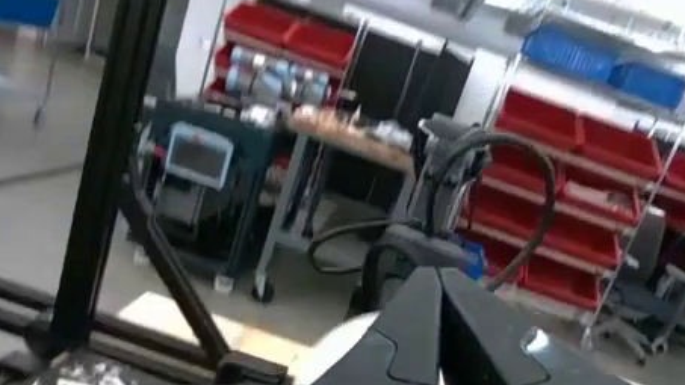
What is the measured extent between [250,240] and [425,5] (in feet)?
7.75

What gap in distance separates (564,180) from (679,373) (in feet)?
4.87

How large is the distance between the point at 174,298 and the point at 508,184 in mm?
2659

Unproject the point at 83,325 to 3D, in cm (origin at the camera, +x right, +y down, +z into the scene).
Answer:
(-29.6, 15.4, 58.5)

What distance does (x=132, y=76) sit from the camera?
554 mm

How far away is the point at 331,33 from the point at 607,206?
208.1cm

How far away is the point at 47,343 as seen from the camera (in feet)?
1.89

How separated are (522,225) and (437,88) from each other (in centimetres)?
109.1

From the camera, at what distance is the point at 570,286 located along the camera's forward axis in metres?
2.90

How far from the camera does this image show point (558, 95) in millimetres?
2997

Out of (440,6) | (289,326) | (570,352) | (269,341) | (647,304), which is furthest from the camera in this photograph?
(440,6)

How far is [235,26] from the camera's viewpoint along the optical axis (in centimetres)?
323.8

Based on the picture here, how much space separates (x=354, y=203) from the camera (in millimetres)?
2956

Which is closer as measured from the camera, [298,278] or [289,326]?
[289,326]

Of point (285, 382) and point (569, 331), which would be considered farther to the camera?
point (569, 331)

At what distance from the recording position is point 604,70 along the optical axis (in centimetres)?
281.7

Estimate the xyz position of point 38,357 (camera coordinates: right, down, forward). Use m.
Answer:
(-0.330, 0.180, 0.557)

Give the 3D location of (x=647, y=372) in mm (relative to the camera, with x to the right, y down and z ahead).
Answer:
(1891, 1116, 2791)

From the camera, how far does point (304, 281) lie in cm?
269.5

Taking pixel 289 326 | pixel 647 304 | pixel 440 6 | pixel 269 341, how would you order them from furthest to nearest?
pixel 440 6 > pixel 647 304 > pixel 289 326 > pixel 269 341

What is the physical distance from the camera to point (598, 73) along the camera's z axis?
2.83 m

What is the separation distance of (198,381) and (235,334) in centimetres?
12.6

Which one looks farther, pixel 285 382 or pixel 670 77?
pixel 670 77
